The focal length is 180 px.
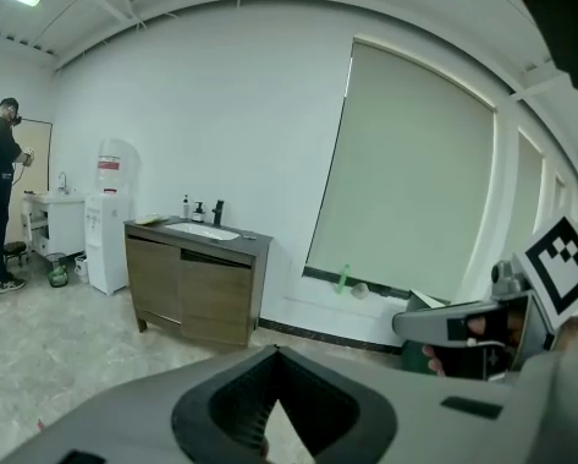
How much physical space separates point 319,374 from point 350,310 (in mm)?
1455

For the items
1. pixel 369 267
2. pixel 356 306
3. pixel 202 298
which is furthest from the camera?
pixel 369 267

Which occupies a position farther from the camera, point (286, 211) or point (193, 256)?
point (286, 211)

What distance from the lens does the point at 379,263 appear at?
143.7 centimetres

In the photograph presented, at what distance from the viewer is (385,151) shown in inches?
52.06

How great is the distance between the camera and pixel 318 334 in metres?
1.371

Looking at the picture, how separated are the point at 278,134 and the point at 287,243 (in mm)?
748

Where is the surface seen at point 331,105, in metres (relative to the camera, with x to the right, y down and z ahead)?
(0.297, -0.863, 1.148)

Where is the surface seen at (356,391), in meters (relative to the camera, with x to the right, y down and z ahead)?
(0.026, 0.058, 0.052)

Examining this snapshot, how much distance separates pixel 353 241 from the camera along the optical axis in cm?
143.1

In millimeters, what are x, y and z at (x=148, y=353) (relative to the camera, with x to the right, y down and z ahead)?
(-869, 733, 806)

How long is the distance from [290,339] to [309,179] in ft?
4.000

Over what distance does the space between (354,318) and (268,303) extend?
710mm

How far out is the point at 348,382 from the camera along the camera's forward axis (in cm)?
5.8

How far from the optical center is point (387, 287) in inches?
57.49

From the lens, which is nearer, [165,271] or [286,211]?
[165,271]

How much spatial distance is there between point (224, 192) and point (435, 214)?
1.694 m

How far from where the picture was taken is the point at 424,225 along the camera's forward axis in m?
1.372

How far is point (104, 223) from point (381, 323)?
2415 millimetres

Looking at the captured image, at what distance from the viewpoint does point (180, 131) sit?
3.991ft

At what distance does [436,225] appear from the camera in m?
1.363

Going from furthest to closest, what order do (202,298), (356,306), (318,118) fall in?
(356,306)
(318,118)
(202,298)

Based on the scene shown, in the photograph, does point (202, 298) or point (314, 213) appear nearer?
point (202, 298)
